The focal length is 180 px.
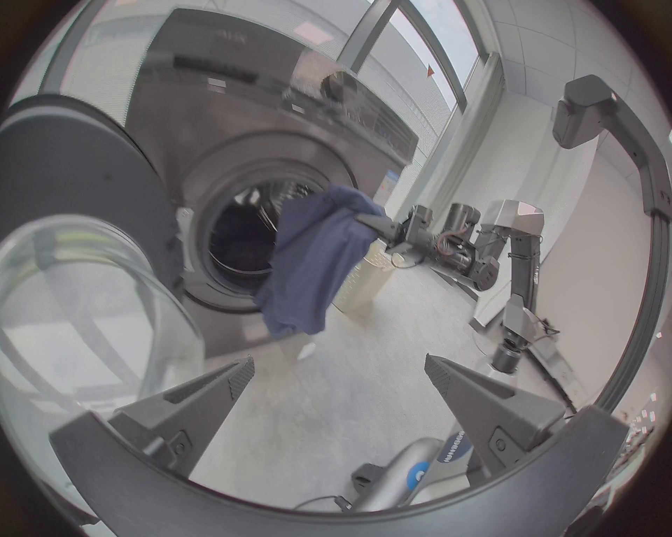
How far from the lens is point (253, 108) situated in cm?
19.0

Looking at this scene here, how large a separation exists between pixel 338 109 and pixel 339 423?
2.782 feet

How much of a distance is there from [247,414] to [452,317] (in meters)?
1.749

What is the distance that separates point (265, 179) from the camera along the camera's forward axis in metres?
0.277

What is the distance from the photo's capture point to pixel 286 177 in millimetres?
297

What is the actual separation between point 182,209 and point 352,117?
330mm

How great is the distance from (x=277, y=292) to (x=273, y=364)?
433mm

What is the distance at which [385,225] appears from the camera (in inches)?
10.88

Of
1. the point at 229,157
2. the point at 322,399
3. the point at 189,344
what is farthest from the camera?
the point at 322,399

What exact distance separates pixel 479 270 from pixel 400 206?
197.7cm

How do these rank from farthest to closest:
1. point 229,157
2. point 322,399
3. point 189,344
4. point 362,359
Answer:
point 362,359
point 322,399
point 229,157
point 189,344

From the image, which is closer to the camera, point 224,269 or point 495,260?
point 495,260

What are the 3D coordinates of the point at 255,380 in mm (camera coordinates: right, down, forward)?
(-269, 381, 522)

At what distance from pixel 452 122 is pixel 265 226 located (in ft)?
7.333

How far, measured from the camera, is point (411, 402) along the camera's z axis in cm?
66.2

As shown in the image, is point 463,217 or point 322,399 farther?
point 322,399

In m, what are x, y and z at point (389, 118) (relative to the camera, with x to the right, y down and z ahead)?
(0.117, -0.323, 0.315)

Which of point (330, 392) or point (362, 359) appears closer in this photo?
point (330, 392)

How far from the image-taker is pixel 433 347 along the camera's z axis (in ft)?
3.420

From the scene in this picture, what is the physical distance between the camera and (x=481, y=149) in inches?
64.74

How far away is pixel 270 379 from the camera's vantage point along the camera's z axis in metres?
0.552

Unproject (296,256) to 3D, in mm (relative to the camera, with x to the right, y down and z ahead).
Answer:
(-64, -20, 300)

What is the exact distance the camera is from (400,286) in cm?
155.9
